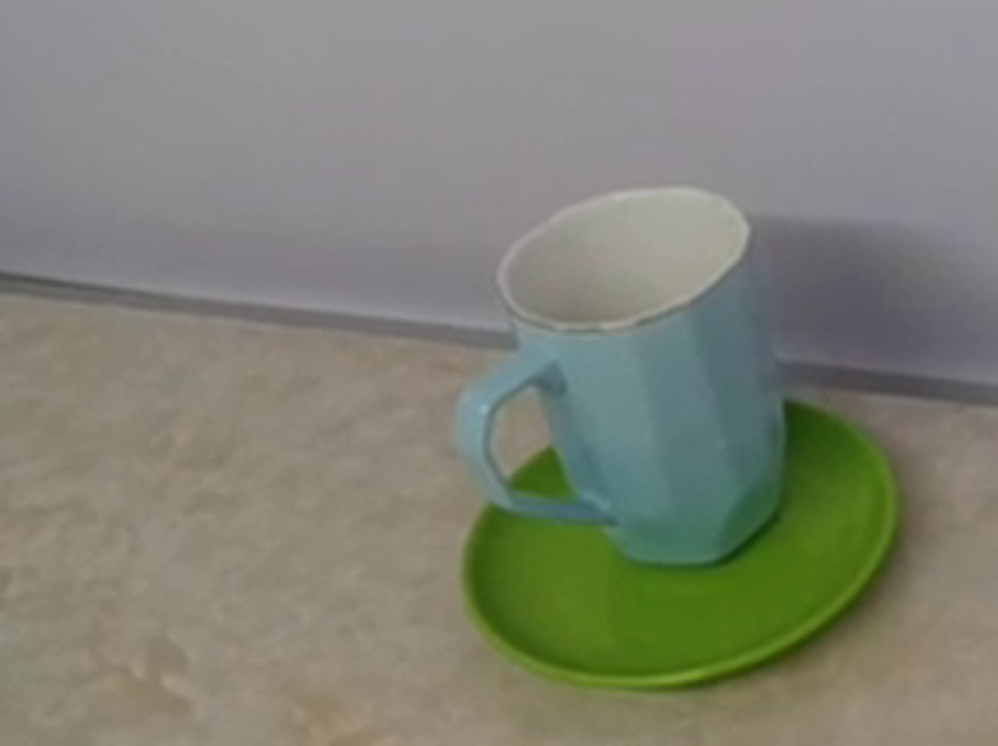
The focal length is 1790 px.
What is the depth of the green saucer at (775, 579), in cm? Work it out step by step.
Actual size ≈ 14.5 cm
Edge pixels: (488, 634), (899, 494)
Apparent size = √((899 − 488)² + (634 − 494)²) = 434 px
Depth = focal length × actual size / apparent size = 1790 × 14.5 / 434 = 59.8 cm
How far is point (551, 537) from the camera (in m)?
0.63
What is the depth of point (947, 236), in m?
0.66
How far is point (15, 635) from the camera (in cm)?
65.3
